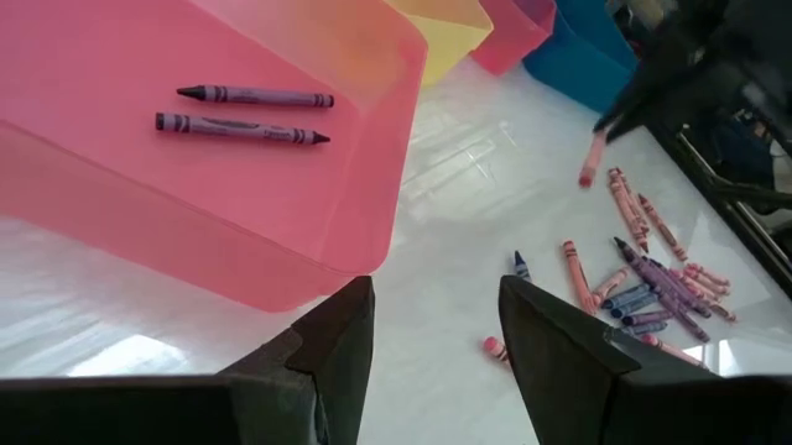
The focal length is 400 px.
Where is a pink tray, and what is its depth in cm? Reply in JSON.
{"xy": [254, 216], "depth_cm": 20.2}
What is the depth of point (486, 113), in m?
0.40
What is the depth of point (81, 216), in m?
0.15
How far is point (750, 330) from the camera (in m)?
0.51
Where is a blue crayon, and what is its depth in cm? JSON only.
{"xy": [634, 292], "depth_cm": 38.0}
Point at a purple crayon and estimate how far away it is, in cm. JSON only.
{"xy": [171, 122], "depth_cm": 19.4}
